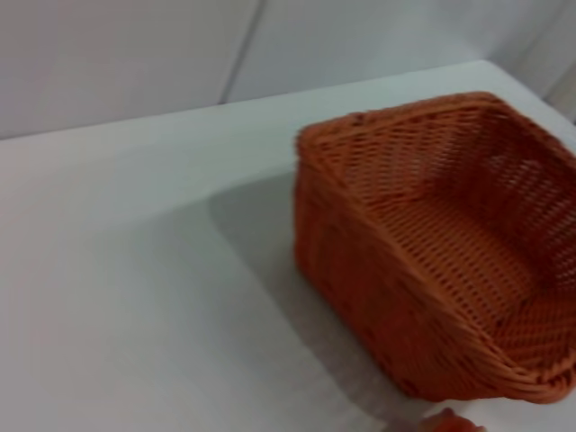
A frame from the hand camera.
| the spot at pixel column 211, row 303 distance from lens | 366 mm. |
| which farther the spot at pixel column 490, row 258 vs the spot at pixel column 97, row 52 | The spot at pixel column 490, row 258. |
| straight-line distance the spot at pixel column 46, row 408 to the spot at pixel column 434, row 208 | 367 mm. |
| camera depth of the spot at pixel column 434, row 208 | 516 mm. |
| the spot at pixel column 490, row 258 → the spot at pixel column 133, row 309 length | 315 mm. |
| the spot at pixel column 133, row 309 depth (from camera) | 341 mm. |
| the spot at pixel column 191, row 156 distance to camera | 461 mm. |
